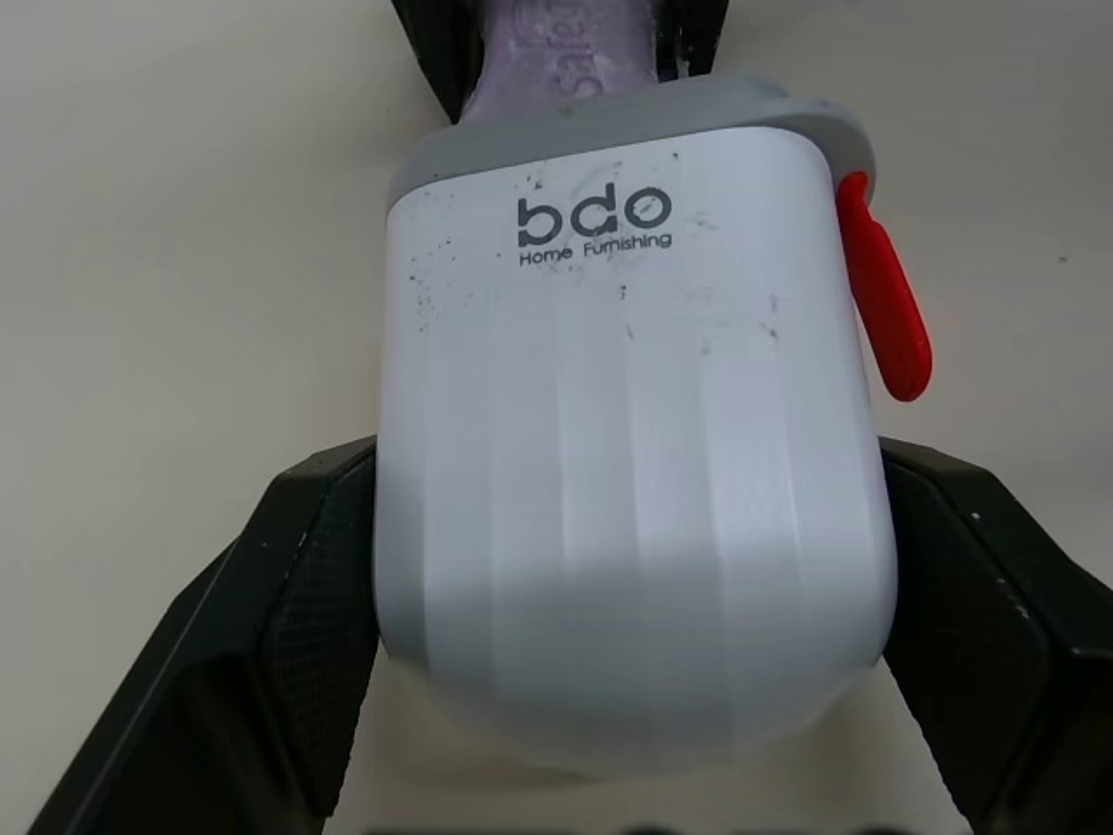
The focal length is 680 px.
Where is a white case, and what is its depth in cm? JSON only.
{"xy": [635, 555], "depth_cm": 6.8}
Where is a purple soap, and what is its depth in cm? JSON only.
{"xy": [553, 53], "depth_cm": 12.3}
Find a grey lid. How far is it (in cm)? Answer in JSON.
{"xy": [727, 100], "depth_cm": 8.9}
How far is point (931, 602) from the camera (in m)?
0.072
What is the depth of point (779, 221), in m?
0.082
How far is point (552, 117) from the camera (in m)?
0.093
